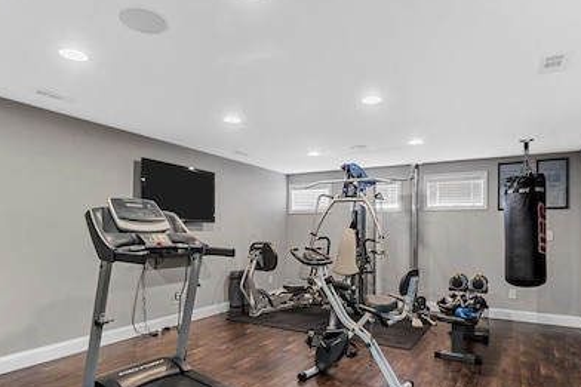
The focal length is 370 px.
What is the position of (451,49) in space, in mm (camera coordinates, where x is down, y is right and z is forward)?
(-840, 970, 2311)

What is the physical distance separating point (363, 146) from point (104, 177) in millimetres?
3091

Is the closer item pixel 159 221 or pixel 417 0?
pixel 417 0

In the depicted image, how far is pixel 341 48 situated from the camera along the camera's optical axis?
7.63 feet

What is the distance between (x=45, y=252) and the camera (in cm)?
350

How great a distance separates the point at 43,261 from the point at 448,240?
528 centimetres

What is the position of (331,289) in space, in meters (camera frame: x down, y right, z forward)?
(0.83, 0.35, 3.01)

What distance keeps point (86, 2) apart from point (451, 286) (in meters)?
4.73

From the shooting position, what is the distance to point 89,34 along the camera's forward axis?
224 cm

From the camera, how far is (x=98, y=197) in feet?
13.1

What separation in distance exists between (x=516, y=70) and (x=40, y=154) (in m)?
4.05

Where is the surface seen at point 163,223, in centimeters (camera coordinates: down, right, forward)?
(23, -89, 260)

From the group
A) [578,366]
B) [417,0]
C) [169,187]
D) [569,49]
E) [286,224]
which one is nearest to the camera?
[417,0]

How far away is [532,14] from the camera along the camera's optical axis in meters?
1.95

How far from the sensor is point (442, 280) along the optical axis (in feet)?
18.3

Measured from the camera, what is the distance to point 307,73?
2689 millimetres

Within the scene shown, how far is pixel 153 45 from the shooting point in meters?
2.34

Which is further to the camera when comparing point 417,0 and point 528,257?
point 528,257

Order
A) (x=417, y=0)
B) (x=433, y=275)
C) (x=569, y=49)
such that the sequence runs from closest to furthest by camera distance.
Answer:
(x=417, y=0), (x=569, y=49), (x=433, y=275)

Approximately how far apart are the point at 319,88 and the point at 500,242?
13.0 ft

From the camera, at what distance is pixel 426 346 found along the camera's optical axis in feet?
12.9

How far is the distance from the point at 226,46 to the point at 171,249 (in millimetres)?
1321
